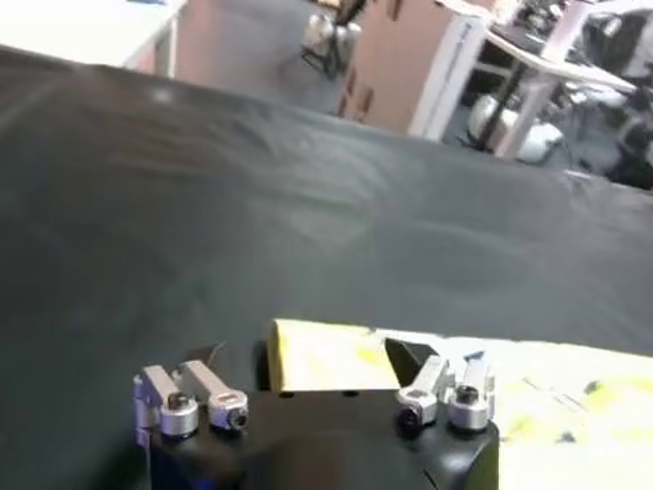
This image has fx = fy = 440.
Ranking pixel (x=514, y=216) and pixel (x=23, y=108) by distance from the camera, which comes out farther?
[a] pixel (x=514, y=216)
[b] pixel (x=23, y=108)
[a]
depth of pixel (x=153, y=215)
[a] 732 millimeters
[b] 337 millimeters
[c] 3458 millimeters
[d] 1591 millimeters
[b]
Report the depth value at pixel (x=265, y=24).
[a] 4202 millimeters
[b] 1358 millimeters
[c] 1979 millimeters
[d] 2883 millimeters
[a]
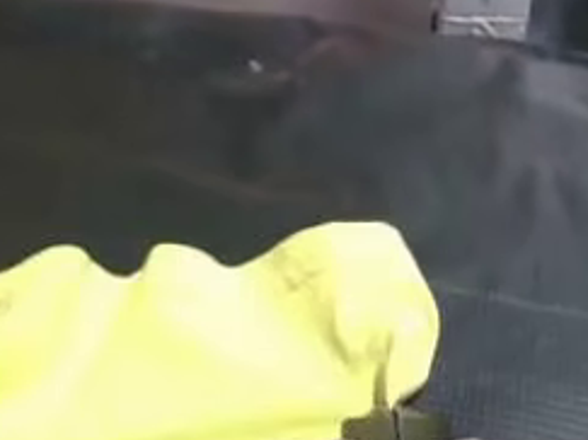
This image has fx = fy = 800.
Ranking pixel (x=168, y=44) and pixel (x=279, y=313) by distance from the camera, which comes out farther?
[a] pixel (x=279, y=313)
[b] pixel (x=168, y=44)
[b]
depth of pixel (x=364, y=119)
[a] 364 millimeters
[b] 565 millimeters
[a]
Report the depth value at pixel (x=490, y=10).
[a] 474 millimeters
[b] 2256 millimeters
[c] 1034 millimeters
[c]
